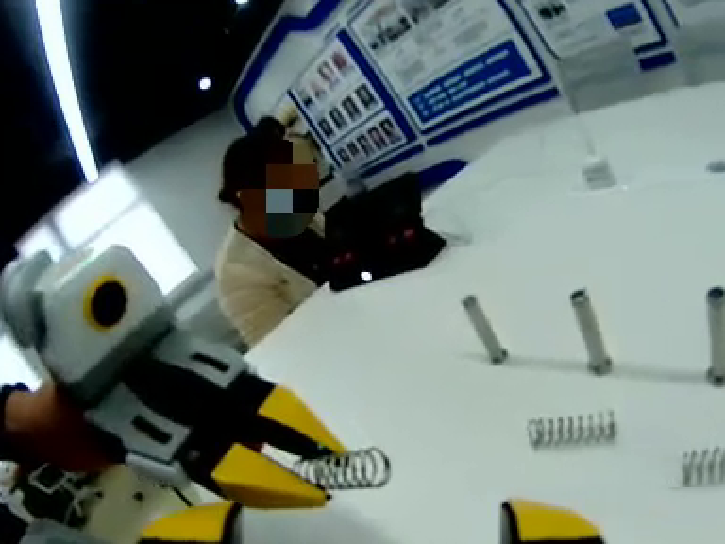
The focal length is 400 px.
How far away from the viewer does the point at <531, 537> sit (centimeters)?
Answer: 7.4 cm or so.
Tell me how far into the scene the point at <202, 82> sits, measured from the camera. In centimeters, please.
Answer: It's about 369.2 cm away.
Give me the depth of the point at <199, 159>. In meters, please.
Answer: It's roughly 4.269 m from the lens.
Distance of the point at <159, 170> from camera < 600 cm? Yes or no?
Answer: Yes.
